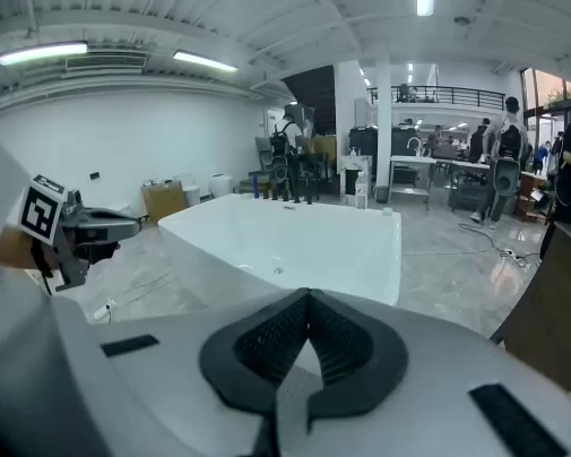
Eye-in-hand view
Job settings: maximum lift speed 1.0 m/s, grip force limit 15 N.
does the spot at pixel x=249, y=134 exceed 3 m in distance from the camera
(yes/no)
Yes.
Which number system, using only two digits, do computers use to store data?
Binary
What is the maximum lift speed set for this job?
The maximum lift speed is 1.0 m/s.
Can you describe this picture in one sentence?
A wide-angle view from a gripper shows a white bathtub in a bright, white-walled workshop, with another gripper at the left and several people in the background.
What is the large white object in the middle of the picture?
A bathtub
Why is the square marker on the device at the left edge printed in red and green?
It isn't; the marker is printed in black and white.
